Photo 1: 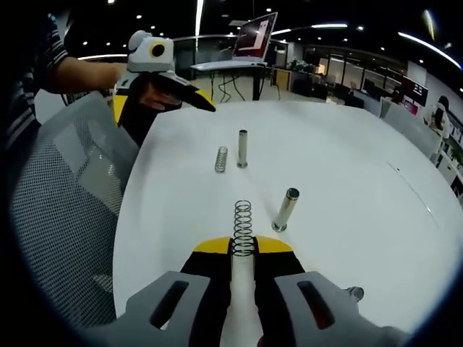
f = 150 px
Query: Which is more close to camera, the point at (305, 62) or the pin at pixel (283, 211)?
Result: The pin at pixel (283, 211)
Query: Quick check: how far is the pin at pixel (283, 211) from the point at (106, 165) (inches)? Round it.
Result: About 11 inches
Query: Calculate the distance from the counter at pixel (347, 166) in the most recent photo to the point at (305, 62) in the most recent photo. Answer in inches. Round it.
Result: About 219 inches
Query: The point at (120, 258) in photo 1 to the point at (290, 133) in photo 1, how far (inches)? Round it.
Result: About 15 inches
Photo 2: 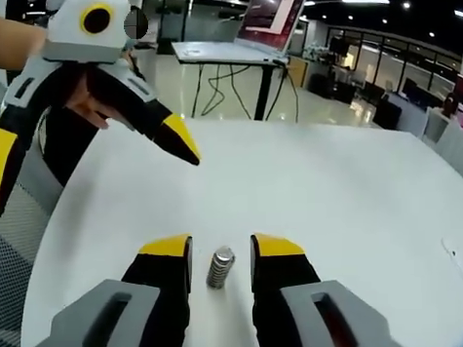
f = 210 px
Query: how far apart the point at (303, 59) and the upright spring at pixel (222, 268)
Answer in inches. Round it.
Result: About 206 inches
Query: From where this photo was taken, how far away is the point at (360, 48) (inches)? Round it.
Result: About 163 inches
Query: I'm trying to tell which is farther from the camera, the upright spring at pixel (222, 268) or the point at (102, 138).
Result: The point at (102, 138)
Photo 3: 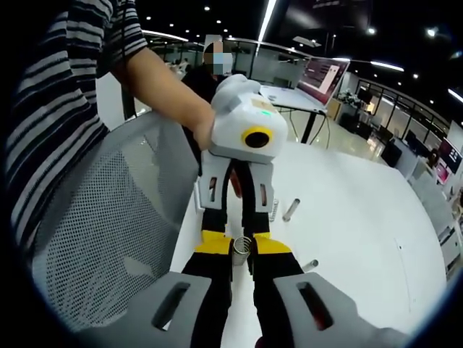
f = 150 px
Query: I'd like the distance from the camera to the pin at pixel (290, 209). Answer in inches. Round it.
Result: About 10 inches
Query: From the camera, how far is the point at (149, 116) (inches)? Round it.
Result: About 9 inches
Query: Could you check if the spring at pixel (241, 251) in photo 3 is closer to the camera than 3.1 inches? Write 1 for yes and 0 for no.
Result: 0
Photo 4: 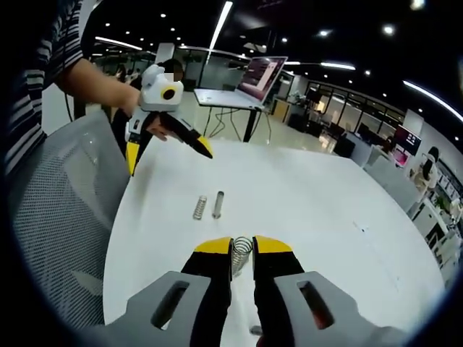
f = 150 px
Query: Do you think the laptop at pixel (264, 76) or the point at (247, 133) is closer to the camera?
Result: The laptop at pixel (264, 76)
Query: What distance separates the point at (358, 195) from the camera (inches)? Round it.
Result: About 19 inches
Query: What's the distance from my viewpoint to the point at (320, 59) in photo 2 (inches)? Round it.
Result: About 167 inches
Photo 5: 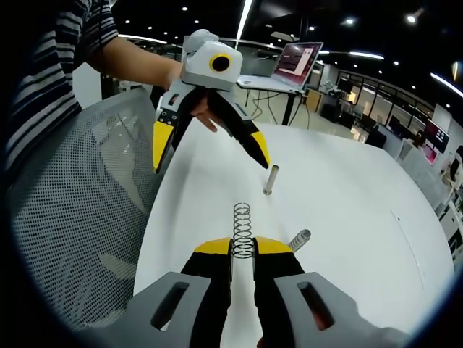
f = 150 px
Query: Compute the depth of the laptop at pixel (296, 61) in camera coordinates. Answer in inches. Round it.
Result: About 21 inches
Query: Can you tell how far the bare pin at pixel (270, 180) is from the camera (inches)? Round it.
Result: About 10 inches
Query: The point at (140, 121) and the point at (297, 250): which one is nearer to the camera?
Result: The point at (297, 250)
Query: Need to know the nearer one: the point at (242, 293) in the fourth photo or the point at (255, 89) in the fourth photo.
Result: The point at (242, 293) in the fourth photo
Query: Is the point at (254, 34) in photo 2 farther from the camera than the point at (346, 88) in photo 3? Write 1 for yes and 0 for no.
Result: 0
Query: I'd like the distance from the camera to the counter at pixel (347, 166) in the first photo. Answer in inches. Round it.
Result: About 10 inches
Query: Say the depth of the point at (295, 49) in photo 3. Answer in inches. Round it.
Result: About 151 inches
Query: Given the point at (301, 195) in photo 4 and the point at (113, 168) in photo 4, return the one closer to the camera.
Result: The point at (113, 168) in photo 4
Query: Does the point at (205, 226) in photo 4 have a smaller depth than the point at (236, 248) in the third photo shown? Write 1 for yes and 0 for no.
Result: 0
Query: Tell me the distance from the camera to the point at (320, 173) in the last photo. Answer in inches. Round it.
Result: About 14 inches
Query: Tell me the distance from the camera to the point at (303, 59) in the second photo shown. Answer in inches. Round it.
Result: About 166 inches
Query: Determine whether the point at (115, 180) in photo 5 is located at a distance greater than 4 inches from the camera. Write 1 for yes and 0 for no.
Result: 1
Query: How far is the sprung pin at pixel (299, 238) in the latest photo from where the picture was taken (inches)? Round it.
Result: About 6 inches
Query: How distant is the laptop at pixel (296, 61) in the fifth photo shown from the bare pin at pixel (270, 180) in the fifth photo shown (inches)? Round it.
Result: About 24 inches
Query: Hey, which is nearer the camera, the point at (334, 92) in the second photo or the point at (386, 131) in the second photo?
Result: The point at (386, 131) in the second photo
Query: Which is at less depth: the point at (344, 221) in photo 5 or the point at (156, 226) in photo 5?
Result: The point at (156, 226) in photo 5
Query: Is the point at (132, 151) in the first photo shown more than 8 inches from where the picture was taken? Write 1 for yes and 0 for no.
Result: 1
